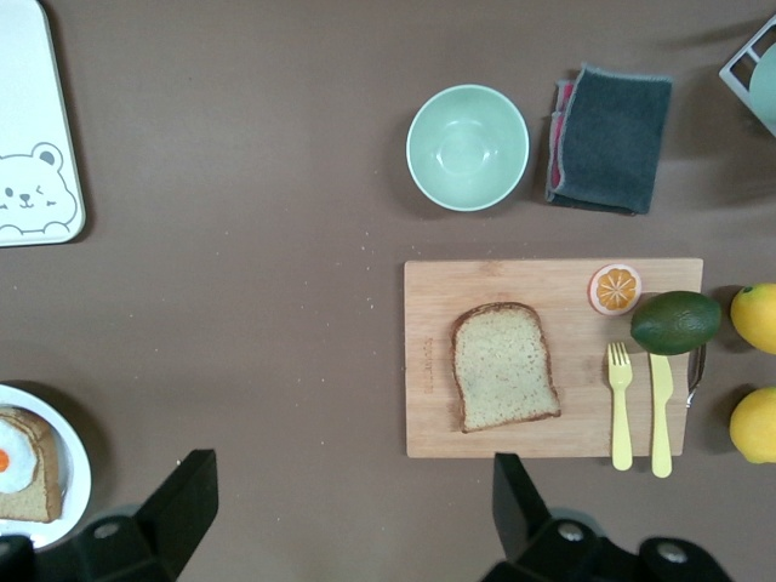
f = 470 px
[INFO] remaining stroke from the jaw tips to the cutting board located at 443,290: 367 millimeters.
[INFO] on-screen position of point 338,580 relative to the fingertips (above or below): Below.
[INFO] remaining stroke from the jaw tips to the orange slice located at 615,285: 353 millimeters.
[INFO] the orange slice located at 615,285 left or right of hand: Right.
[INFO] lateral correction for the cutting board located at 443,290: Right.
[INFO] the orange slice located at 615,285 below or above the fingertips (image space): Above.
